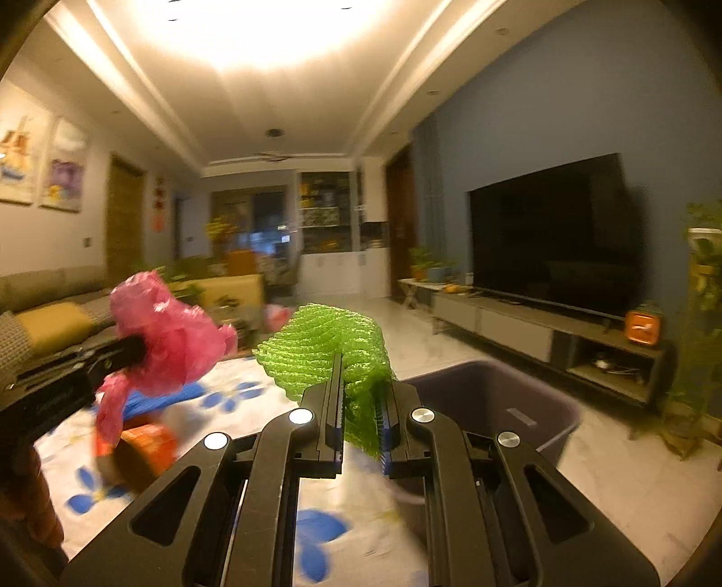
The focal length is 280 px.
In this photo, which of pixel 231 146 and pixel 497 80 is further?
pixel 231 146

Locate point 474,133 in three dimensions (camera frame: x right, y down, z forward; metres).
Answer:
(1.045, -1.484, 2.072)

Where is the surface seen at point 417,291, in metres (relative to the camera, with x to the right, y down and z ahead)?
(0.731, -0.071, 3.442)

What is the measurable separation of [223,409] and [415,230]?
351.2 cm

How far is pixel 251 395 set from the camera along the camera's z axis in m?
0.376

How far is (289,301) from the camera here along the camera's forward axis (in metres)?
3.808

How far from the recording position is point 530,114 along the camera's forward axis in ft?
4.552

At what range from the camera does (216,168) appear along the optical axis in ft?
13.990

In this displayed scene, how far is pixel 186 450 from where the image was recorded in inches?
9.84

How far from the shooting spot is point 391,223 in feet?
14.512

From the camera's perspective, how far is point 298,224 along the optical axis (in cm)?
492.3

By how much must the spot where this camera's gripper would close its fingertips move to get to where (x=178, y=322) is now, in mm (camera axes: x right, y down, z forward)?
(-116, -20, 22)

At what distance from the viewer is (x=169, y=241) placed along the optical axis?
3.721 meters

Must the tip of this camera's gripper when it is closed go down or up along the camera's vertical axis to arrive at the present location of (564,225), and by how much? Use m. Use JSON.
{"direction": "up", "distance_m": 0.439}

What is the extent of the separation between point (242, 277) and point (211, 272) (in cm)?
90.5

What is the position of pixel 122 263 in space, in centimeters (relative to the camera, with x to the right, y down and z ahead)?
(-275.8, -39.2, 236.9)

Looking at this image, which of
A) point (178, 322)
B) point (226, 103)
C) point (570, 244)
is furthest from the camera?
point (226, 103)

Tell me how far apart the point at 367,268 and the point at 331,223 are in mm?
1120

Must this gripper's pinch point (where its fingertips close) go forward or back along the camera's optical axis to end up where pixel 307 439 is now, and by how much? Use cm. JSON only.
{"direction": "back", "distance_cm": 5.6}

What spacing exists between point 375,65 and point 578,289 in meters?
2.647

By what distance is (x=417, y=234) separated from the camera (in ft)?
11.478

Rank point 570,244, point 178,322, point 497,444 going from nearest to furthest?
point 497,444
point 178,322
point 570,244

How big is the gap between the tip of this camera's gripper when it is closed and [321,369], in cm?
2.0

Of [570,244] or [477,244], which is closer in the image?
[570,244]

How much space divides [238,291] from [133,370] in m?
2.202

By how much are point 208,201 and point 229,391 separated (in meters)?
5.225

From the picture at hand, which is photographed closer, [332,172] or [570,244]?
[570,244]
